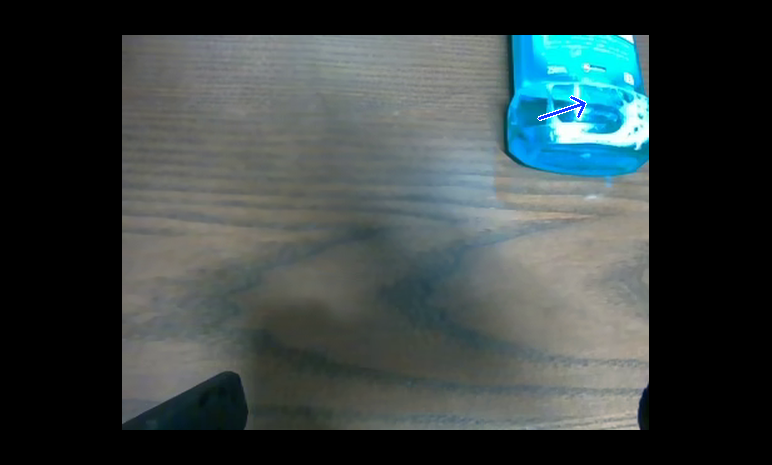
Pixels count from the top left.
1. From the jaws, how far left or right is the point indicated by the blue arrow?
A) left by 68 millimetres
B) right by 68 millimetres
B)
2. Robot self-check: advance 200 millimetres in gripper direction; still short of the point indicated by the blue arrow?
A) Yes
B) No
B)
